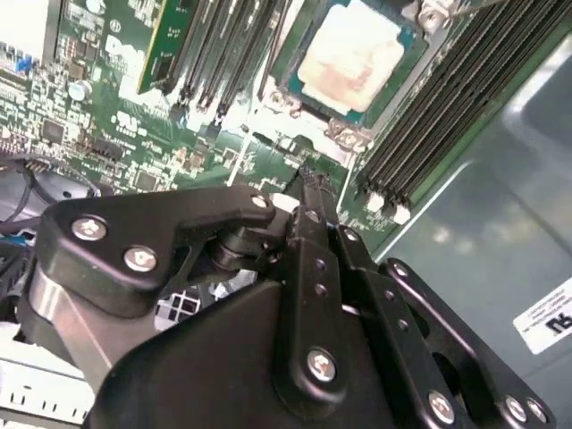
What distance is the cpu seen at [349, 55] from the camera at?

I'd estimate 6.9 in.

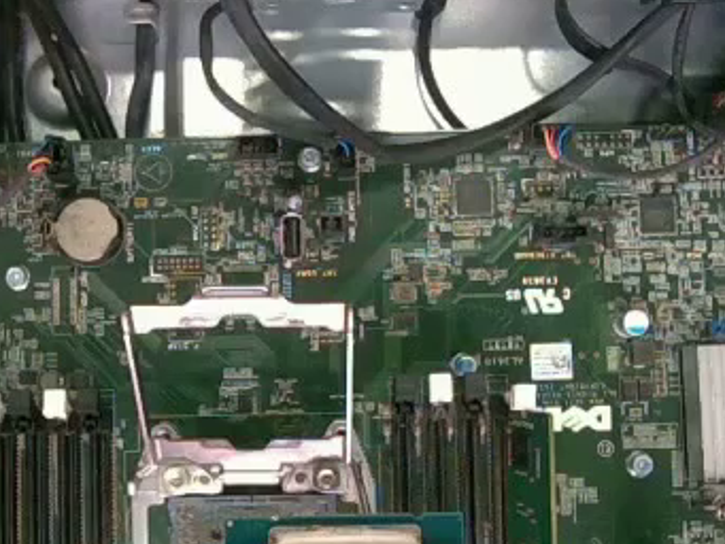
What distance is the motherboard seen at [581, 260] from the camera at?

I'd estimate 10.7 in.

